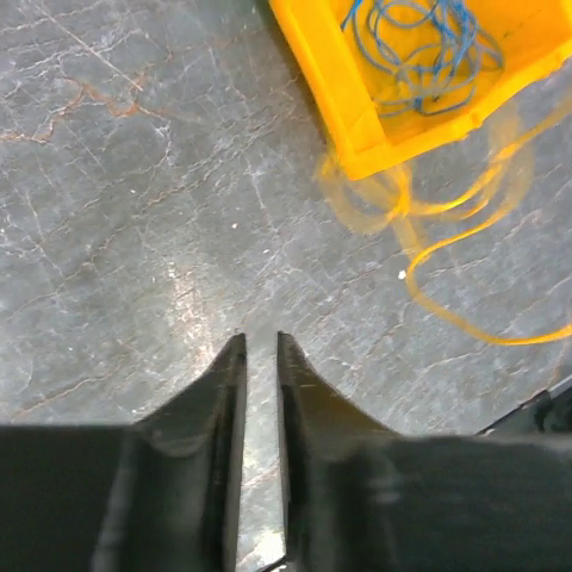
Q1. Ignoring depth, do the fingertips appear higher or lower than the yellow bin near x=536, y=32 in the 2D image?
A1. lower

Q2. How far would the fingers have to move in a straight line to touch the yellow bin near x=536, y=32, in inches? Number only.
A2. 12.5

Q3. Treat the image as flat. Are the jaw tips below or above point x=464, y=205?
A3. below

